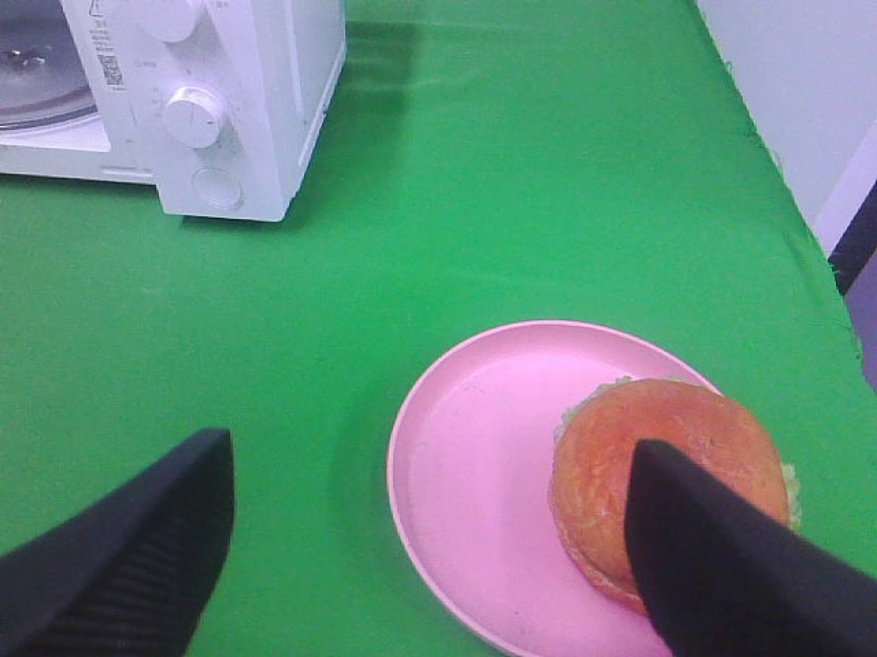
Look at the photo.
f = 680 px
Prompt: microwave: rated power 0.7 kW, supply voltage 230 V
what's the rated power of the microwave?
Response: the microwave's rated power is 0.7 kW.

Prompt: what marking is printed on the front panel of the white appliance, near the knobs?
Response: there's a small square black-and-white code that looks like a qr code, with some small print around it.

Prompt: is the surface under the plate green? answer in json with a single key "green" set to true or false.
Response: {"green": true}

Prompt: How far away is the burger at (685, 418) from the hand's fingertips? Roughly is fine. Say it as you would aloud.
Response: Eight inches

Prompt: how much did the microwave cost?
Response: i can't tell the microwave's price from a photo.

Prompt: Tell me the distance between the camera and the pink plate at (480, 438). Roughly is fine. Say it as you would aloud.
Response: Sixteen inches

Prompt: How far is the pink plate at (480, 438) laterally from where the fingertips are? Roughly is fine. Say it as you would aloud.
Response: Right by one inch

